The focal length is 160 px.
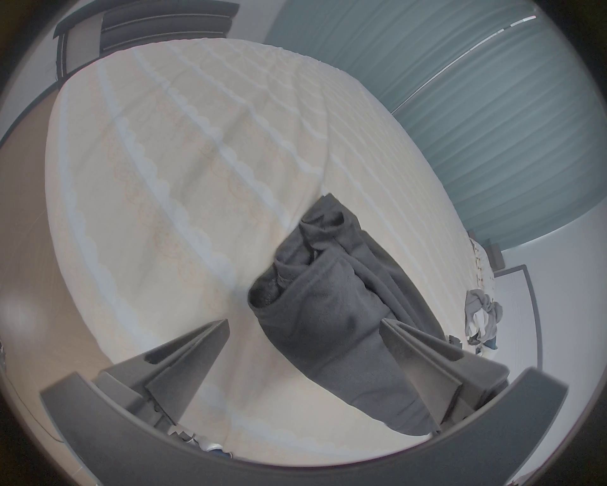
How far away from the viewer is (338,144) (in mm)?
268

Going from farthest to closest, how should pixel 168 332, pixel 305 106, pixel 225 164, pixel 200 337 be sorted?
pixel 305 106 → pixel 225 164 → pixel 168 332 → pixel 200 337

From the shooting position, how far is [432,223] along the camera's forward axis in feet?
1.409

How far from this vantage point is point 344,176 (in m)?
0.240

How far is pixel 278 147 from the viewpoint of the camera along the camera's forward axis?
189 mm

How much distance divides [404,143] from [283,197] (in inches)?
31.99

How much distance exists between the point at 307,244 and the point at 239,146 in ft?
0.433

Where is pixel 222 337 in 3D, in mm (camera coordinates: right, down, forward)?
(-48, 57, 85)

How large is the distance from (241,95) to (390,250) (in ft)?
1.102

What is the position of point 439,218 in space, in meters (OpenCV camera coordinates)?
(0.524, -0.092, 0.510)

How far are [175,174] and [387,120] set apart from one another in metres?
0.943

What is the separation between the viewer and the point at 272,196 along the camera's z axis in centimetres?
16.3

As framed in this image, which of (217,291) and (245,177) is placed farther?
(245,177)

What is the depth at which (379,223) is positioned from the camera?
0.815ft

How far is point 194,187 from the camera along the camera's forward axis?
124mm

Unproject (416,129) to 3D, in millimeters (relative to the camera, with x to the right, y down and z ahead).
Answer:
(969, -965, 1041)

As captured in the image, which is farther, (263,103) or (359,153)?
(359,153)

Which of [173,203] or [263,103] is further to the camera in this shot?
[263,103]

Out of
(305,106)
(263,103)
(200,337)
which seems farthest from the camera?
(305,106)

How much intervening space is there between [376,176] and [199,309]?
35.2 cm

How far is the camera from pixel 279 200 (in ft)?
0.544

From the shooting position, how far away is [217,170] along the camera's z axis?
5.52 inches

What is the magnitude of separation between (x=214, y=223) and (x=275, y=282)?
71mm
